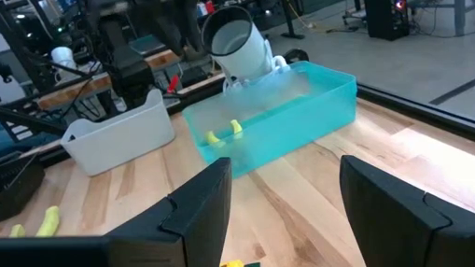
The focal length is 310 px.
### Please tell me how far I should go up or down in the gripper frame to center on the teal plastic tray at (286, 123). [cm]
down: 9.5

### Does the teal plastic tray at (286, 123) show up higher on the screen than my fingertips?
yes

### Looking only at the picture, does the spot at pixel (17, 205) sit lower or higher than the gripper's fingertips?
lower

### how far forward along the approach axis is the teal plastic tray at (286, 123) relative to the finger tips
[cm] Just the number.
29.8

